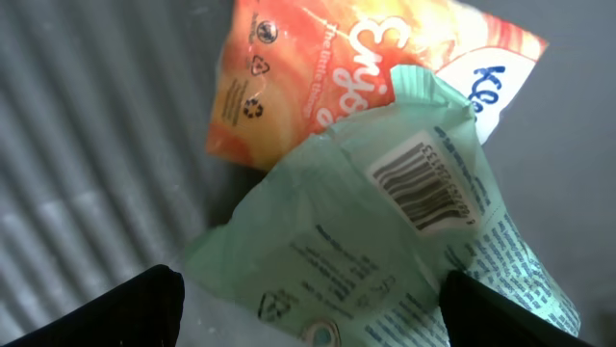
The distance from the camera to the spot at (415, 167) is 8.2 cm.
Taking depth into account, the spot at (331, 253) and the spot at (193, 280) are 6.3 cm apart.
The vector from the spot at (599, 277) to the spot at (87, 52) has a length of 20.8 cm.
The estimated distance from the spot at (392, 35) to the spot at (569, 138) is 7.7 cm.
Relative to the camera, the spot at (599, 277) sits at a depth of 13.0 cm.
